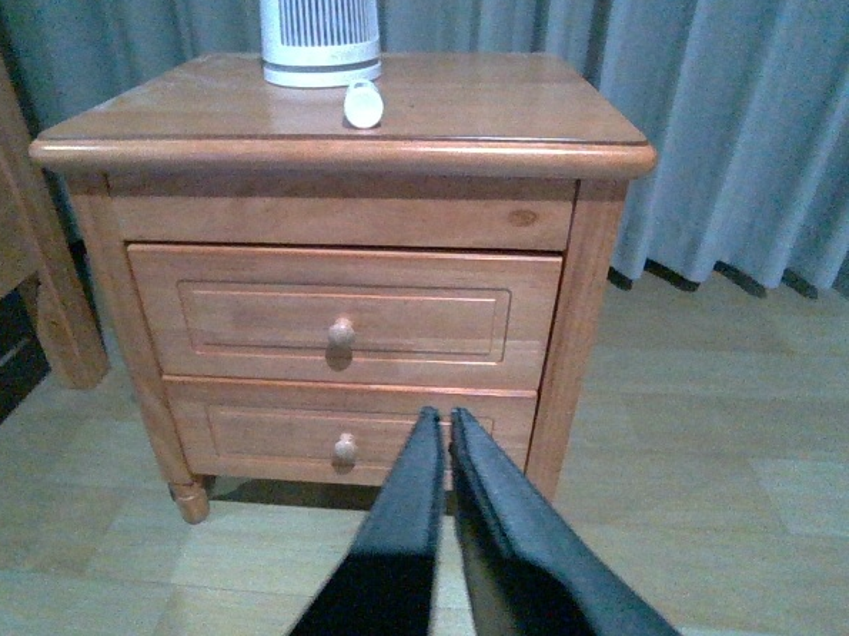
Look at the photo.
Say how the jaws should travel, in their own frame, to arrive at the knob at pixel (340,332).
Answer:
It's 2.3 inches left, 8.9 inches down and 14.7 inches forward.
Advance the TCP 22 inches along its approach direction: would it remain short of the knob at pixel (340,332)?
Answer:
No.
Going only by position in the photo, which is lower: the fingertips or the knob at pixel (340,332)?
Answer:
In the photo, the fingertips appear lower than the knob at pixel (340,332).
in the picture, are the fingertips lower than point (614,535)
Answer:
No.
